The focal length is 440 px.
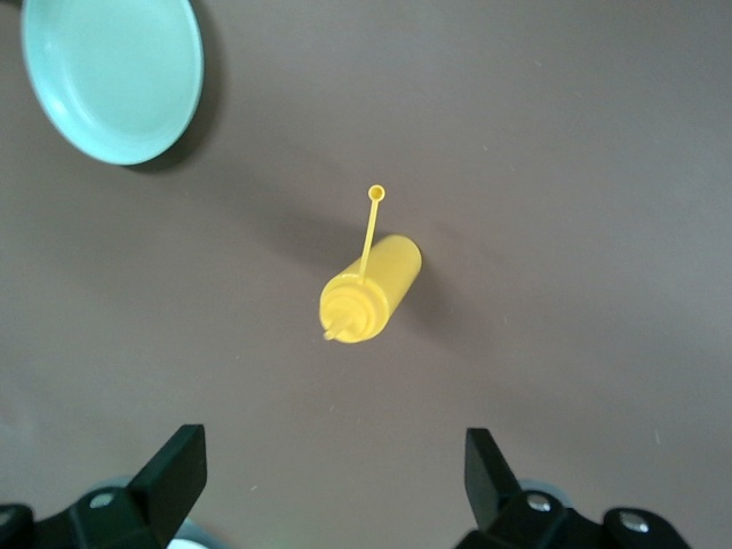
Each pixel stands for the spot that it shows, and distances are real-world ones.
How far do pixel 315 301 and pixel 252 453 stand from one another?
223 millimetres

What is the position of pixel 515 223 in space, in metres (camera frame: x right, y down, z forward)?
(0.126, -0.045, 0.380)

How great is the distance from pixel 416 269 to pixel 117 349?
0.40 m

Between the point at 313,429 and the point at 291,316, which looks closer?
the point at 291,316

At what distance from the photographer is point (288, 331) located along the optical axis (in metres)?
0.47

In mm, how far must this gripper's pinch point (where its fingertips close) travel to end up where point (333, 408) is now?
331

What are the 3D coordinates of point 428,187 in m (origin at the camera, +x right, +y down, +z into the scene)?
(0.053, -0.079, 0.391)

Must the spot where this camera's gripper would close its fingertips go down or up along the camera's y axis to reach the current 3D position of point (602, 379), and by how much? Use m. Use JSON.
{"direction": "down", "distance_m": 0.033}

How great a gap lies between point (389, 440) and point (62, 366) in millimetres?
446

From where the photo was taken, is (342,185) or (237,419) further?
(237,419)

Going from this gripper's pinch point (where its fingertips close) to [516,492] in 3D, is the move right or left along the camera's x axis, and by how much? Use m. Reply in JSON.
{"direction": "right", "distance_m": 0.048}

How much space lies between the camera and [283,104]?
1.334 feet

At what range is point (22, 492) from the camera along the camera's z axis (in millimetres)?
682

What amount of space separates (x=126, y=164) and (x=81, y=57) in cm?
12.0

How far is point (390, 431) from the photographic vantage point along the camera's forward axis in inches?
18.53

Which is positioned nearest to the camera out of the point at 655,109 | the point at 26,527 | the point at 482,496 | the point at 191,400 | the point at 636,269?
the point at 26,527

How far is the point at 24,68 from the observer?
47.3 cm

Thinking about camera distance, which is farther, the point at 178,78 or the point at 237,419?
the point at 237,419

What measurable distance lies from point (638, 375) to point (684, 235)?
12.7 cm

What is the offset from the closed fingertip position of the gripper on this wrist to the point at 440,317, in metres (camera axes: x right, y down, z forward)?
(0.079, -0.021, 0.256)

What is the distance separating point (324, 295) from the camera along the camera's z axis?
28.6cm

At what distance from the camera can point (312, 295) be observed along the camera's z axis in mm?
452

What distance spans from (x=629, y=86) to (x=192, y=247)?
1.404 feet

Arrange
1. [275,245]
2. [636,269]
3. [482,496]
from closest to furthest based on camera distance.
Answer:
[482,496]
[636,269]
[275,245]

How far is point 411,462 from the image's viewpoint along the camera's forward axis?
474mm

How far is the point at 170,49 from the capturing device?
1.361ft

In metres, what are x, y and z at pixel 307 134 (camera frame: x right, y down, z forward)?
(-0.057, -0.131, 0.408)
